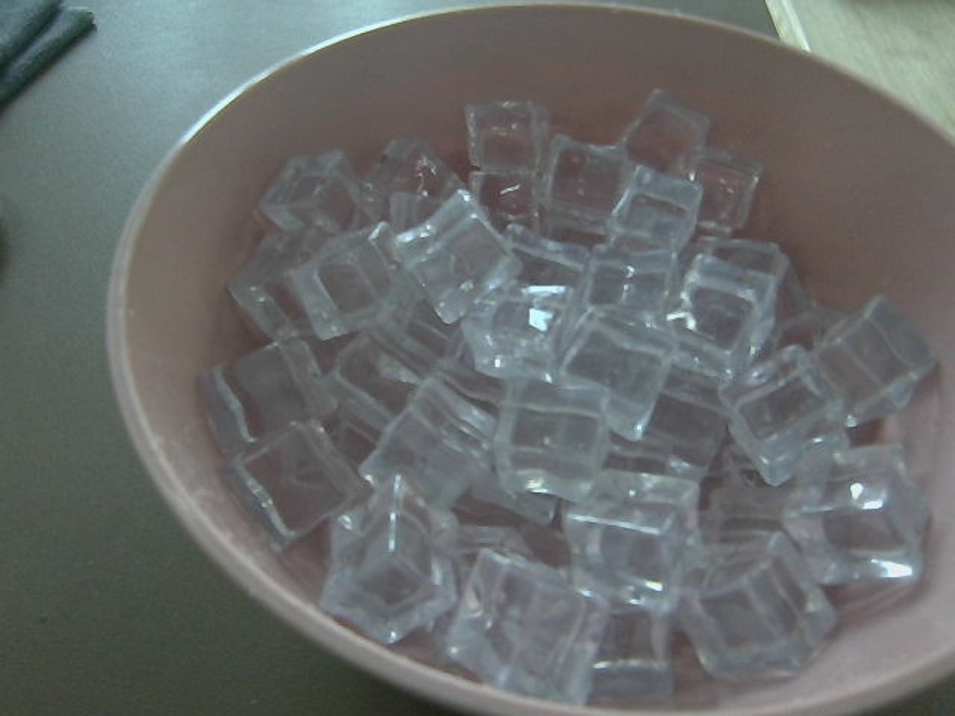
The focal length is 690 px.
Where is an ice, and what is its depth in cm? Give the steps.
Position in the image: (528, 633)
Edge pixels: (458, 603), (594, 653)
Size in pixels = √((594 - 458)² + (653 - 603)²) = 145 px
Physical size ≈ 2.9 cm
Depth = focal length × physical size / size in pixels = 690 × 2.9 / 145 = 13.8 cm
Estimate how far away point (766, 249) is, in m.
0.20
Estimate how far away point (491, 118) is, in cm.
22.7
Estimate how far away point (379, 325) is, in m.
0.18
